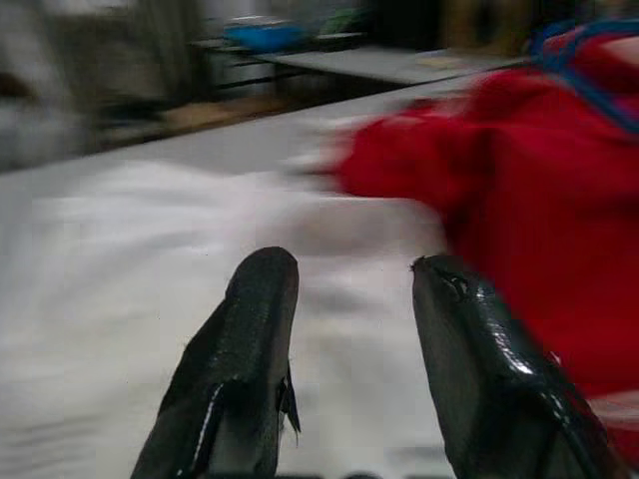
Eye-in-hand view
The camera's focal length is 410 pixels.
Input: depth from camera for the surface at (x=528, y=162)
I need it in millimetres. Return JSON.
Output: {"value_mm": 193}
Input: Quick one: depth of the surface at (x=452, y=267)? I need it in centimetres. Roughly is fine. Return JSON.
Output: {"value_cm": 8}
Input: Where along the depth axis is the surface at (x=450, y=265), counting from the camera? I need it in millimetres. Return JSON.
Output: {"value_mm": 83}
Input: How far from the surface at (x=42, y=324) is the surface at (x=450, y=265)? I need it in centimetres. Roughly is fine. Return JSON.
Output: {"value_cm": 23}
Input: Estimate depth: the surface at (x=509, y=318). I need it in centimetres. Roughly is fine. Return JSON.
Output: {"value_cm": 7}
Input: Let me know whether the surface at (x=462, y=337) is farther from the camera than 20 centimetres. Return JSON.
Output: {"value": false}
